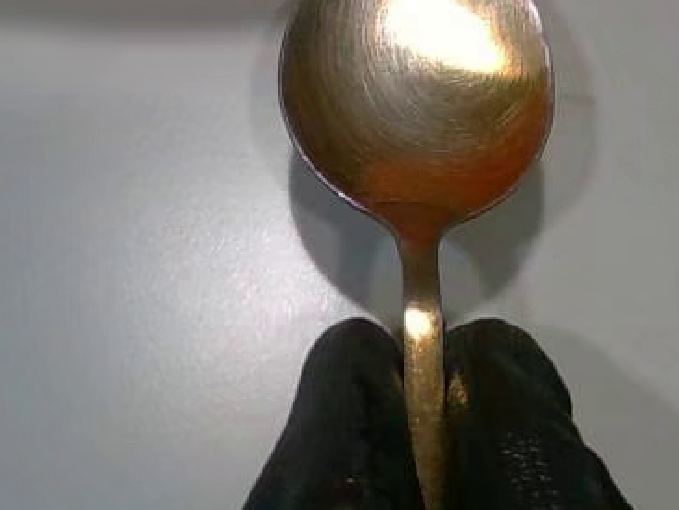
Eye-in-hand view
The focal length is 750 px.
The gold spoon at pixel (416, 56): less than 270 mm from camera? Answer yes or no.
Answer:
yes
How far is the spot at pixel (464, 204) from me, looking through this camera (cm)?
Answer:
Maybe 10.7 cm.
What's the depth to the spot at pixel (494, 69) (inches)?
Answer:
Roughly 4.3 in from the viewpoint.
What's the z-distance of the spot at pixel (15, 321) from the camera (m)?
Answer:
0.118 m or so.
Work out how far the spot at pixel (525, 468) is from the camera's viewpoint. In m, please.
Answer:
Estimated at 0.066 m.
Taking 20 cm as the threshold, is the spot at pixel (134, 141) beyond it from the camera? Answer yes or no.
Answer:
no
